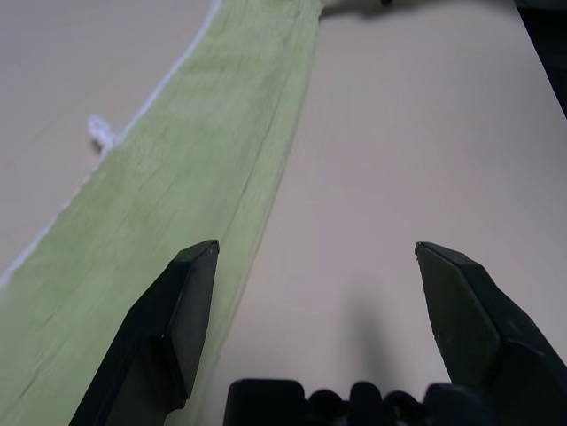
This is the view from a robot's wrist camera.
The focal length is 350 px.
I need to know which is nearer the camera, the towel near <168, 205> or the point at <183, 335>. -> the point at <183, 335>
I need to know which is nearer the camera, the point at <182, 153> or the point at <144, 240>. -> the point at <144, 240>
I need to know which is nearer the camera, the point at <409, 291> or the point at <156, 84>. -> the point at <409, 291>
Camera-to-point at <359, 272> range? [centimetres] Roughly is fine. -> 18 centimeters
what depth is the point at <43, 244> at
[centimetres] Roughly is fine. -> 20 centimeters
